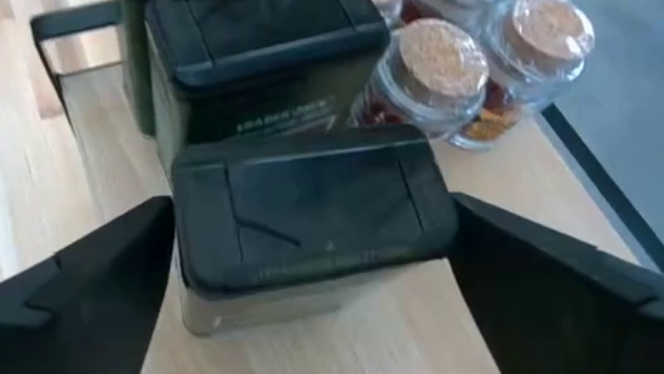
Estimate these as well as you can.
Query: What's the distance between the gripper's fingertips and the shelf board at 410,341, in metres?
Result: 0.084 metres.
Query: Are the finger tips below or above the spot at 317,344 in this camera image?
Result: Above.
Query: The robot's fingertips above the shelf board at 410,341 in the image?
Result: Yes.
